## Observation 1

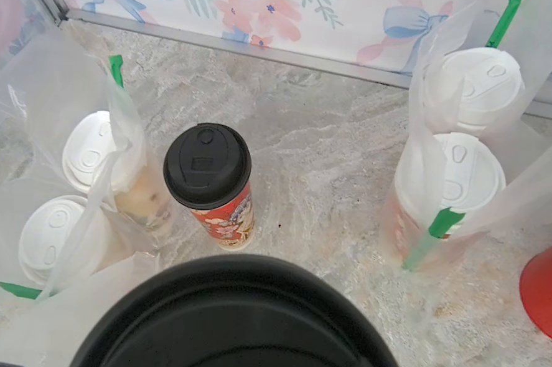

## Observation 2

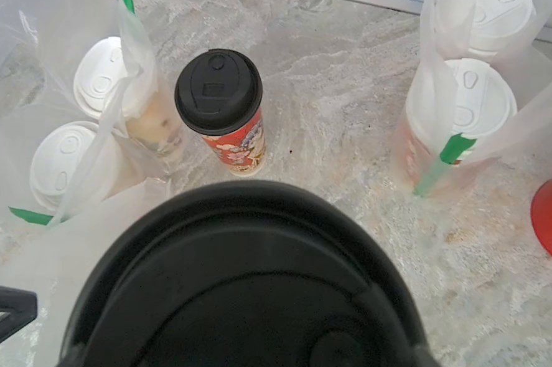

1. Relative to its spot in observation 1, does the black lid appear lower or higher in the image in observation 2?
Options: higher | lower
higher
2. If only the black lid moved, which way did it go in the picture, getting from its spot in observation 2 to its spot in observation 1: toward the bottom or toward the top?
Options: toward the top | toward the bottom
toward the bottom
